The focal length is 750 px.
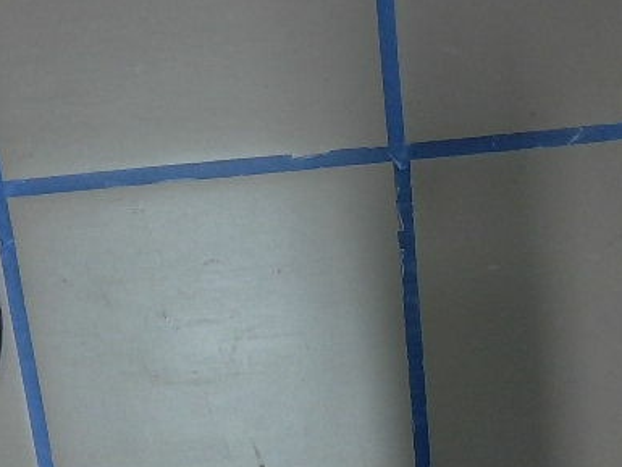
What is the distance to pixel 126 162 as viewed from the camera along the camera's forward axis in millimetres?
449

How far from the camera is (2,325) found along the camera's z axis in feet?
1.530

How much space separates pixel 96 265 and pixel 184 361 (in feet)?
0.261

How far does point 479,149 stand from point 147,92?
0.643 feet

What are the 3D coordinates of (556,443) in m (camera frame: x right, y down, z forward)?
(0.157, 0.134, 0.466)

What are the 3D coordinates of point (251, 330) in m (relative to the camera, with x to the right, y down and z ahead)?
(-0.037, 0.060, 0.462)

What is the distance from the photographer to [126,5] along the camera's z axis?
0.436m

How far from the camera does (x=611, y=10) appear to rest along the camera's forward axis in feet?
1.399

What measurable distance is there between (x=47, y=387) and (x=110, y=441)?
0.053 meters

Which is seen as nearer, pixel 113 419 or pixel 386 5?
pixel 386 5

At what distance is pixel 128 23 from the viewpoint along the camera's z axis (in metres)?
0.438

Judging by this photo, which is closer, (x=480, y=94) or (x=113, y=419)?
(x=480, y=94)

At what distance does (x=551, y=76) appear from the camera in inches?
17.05

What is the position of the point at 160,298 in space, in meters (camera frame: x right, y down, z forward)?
(-0.092, 0.040, 0.461)

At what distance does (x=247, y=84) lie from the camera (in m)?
0.440

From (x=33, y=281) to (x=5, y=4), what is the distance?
6.35 inches

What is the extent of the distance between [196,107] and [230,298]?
0.115 meters

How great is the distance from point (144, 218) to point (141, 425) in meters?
0.133

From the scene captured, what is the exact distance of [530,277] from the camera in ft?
1.480

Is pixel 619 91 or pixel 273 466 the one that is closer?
pixel 619 91

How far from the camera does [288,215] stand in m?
0.451
